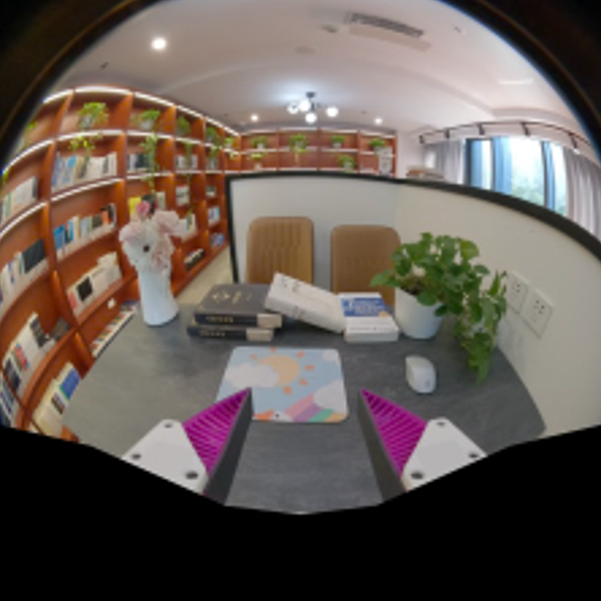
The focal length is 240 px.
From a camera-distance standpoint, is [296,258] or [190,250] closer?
[296,258]

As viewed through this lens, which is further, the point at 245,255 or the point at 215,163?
the point at 215,163

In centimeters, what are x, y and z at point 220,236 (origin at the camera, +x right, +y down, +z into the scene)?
(-140.5, -111.9, 390.7)

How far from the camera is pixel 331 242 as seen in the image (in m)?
1.156

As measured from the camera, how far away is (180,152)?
2188 millimetres

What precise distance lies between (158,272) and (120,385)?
317 mm

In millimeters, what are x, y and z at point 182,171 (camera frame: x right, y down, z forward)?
(-1390, -1515, 2233)

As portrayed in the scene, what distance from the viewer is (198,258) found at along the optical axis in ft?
10.174

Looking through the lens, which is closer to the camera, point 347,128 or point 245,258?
point 245,258

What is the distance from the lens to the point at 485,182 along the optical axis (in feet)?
7.221

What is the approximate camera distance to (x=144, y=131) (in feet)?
4.358

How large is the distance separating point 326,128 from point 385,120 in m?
1.186

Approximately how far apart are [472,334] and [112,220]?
7.708 feet

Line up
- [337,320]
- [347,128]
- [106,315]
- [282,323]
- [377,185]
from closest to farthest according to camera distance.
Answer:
[337,320] → [282,323] → [377,185] → [106,315] → [347,128]

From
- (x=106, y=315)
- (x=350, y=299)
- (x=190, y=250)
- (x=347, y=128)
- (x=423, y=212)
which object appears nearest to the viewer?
(x=350, y=299)

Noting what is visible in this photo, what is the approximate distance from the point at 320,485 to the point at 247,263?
1342mm

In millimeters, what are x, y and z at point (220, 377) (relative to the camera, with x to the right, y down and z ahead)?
(-173, 167, 474)

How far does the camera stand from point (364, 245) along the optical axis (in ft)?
3.830

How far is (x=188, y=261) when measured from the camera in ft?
9.175

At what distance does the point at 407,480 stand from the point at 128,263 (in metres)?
2.213

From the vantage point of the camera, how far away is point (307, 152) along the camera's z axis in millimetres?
3941

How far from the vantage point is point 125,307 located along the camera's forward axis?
1.722m

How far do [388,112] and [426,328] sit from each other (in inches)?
148.54
